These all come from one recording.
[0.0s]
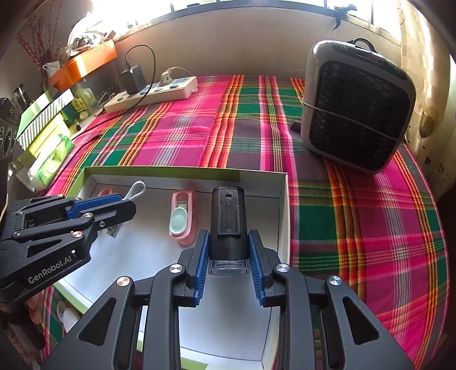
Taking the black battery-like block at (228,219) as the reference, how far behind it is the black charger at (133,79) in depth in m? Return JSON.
{"estimate_m": 0.187}
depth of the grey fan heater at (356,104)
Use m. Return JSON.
{"estimate_m": 0.110}
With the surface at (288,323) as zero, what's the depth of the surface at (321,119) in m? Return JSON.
{"estimate_m": 0.097}
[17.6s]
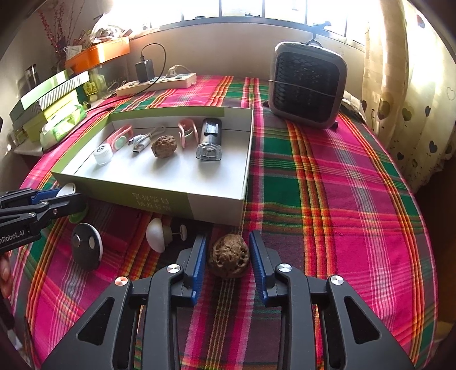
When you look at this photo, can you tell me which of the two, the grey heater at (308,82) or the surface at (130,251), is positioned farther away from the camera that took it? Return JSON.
{"estimate": "grey heater at (308,82)"}
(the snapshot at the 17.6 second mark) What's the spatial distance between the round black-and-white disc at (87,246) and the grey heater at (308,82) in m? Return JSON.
{"estimate_m": 0.315}
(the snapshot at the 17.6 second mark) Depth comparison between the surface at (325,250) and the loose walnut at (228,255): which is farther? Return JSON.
{"estimate": "surface at (325,250)"}
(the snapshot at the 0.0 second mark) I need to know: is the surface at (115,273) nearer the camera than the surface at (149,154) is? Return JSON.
{"estimate": true}
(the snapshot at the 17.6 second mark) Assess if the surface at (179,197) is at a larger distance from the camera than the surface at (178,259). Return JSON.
{"estimate": true}
